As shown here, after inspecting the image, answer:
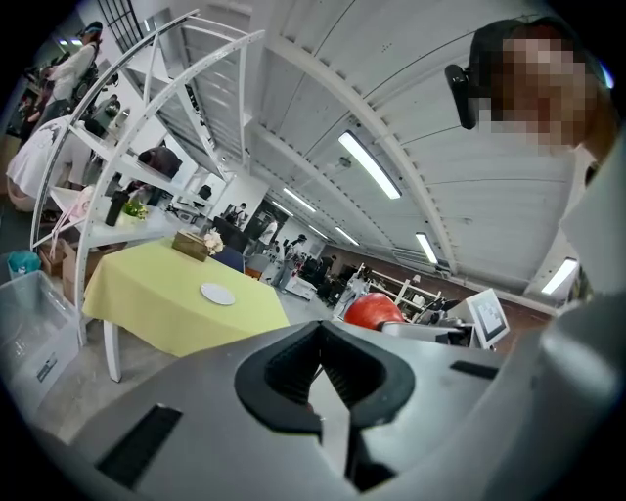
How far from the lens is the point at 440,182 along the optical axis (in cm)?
157.8

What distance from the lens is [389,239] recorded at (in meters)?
4.318

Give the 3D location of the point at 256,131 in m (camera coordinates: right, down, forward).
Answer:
(-1.203, -2.447, 2.489)

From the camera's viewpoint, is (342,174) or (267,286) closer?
(267,286)

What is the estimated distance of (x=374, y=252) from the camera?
503.1 cm

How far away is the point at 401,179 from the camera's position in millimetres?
2046

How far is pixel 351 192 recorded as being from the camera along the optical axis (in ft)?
10.703

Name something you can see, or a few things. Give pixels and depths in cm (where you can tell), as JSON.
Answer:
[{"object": "apple", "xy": [372, 309]}, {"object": "plate", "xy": [217, 293], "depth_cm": 55.6}, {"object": "tissue box", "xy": [191, 245], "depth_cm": 68.2}]

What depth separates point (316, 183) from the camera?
12.098 ft

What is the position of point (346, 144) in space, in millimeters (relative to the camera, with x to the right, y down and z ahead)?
(401, -1300, 1593)

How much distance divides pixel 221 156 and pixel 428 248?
4.203 m

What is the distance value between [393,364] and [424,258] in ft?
15.127

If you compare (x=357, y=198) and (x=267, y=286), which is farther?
(x=357, y=198)

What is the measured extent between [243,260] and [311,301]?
11.042 ft

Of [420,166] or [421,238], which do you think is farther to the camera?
[421,238]

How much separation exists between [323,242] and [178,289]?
17.236ft

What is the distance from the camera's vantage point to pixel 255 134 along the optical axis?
2.850 m

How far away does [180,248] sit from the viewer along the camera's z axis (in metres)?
0.651
